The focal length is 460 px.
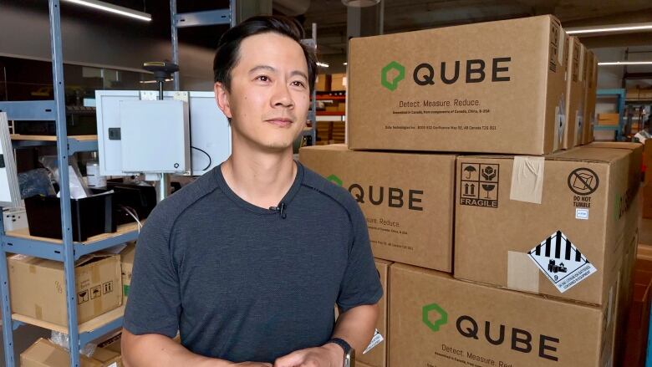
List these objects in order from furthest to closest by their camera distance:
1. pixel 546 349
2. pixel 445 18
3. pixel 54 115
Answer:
1. pixel 445 18
2. pixel 54 115
3. pixel 546 349

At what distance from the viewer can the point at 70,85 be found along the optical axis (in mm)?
6293

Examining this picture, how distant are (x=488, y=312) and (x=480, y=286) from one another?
3.1 inches

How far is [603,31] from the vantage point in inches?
270

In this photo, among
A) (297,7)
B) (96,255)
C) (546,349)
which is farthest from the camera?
(297,7)

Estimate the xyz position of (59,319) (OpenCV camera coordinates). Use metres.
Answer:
(-1.17, 0.60, 2.02)

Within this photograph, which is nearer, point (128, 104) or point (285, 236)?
point (285, 236)

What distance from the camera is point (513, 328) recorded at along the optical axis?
134 centimetres

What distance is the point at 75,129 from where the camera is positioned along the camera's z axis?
10.6 ft

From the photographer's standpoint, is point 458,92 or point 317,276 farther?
point 458,92

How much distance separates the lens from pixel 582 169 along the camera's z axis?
1.21 meters

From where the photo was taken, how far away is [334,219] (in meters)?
1.01

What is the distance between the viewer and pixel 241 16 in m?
4.02

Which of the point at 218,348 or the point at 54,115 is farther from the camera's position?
the point at 54,115

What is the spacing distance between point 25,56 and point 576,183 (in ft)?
20.8

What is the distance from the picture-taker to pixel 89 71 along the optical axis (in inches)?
262

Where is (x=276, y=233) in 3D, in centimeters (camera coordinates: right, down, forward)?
(-10, 10, 93)

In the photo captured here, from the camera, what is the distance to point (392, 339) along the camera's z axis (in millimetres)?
1585

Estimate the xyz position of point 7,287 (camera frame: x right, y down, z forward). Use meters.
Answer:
(-1.50, 0.49, 2.17)

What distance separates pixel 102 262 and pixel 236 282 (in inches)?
58.7

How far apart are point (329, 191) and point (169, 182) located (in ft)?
4.47

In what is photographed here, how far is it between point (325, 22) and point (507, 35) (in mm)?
9185

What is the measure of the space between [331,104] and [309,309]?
6.75 meters
